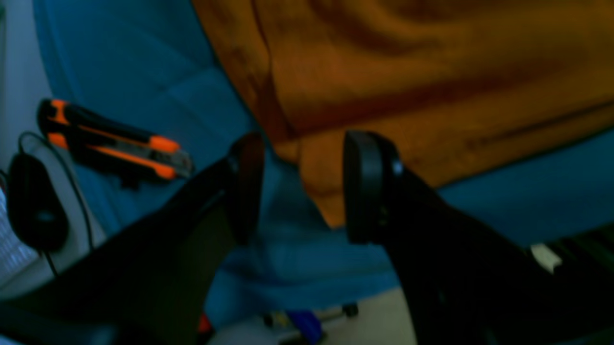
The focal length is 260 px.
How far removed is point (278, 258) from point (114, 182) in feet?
0.560

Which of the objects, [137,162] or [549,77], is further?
[137,162]

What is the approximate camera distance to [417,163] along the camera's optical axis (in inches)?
6.22

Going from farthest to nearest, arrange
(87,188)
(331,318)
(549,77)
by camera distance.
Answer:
(331,318)
(87,188)
(549,77)

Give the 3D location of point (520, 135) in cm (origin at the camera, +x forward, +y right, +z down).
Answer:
(13.9, 11.2, -2.1)

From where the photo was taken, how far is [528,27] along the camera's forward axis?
0.418 feet

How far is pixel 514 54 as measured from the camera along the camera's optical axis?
132 mm

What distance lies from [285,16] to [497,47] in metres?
0.122

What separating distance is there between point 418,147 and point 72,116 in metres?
0.273

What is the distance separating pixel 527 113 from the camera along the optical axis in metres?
0.136

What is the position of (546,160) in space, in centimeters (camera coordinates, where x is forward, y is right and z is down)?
(14.0, 12.7, -0.8)

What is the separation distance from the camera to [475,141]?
0.481 ft

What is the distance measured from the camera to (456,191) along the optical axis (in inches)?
6.16

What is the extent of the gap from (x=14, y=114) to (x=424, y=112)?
0.404m

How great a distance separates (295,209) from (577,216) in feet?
0.544

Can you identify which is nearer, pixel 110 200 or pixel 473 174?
pixel 473 174

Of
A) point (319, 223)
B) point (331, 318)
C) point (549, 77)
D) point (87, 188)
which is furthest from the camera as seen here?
point (331, 318)

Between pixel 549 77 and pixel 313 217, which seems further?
pixel 313 217

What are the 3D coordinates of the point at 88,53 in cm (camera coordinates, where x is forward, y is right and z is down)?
(22.2, -19.2, -10.5)

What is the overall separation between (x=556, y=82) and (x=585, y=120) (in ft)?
0.081

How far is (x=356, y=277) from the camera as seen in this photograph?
0.189 meters

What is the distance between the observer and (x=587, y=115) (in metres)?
0.128

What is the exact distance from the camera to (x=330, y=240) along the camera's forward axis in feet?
0.616
